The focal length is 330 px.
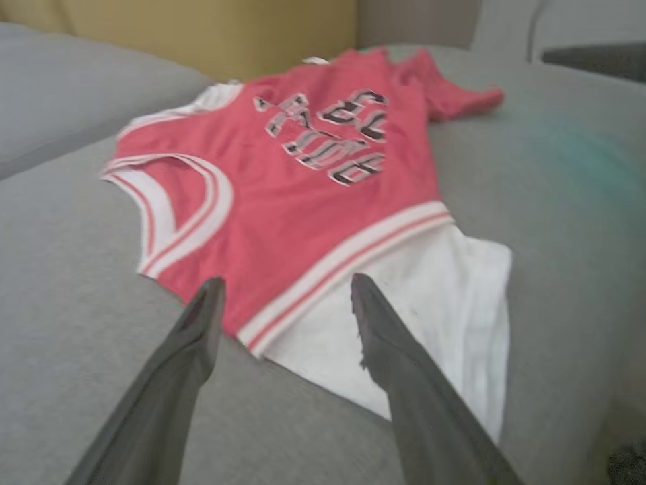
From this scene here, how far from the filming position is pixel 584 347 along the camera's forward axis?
0.197 m

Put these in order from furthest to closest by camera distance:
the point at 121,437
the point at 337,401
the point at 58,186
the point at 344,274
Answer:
the point at 58,186, the point at 344,274, the point at 337,401, the point at 121,437

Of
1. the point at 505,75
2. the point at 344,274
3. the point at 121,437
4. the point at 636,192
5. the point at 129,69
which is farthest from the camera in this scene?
the point at 129,69

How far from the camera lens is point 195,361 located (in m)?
0.074

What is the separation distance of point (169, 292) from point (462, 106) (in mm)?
318

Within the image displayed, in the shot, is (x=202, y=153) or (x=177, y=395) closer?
(x=177, y=395)

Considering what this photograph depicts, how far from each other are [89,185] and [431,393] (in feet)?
1.008

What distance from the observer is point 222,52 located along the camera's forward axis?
0.646m

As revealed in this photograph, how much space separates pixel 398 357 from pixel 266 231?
14.2 centimetres

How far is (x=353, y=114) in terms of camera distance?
0.337m

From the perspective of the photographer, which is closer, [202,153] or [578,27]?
[202,153]

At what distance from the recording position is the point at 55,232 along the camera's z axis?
215mm

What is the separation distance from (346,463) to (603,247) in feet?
0.775

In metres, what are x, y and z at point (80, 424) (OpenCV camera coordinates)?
(-0.108, 0.082, 0.130)

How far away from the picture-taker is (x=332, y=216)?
0.725 feet

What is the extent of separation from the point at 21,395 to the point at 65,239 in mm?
113

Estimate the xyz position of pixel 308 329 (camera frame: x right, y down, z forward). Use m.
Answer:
(-0.008, 0.046, 0.172)

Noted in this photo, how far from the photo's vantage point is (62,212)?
23.3cm

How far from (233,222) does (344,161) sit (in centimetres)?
10.9

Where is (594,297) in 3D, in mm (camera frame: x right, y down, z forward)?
(171, 35, 220)

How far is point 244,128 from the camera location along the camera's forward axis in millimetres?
313

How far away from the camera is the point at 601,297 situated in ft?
0.727
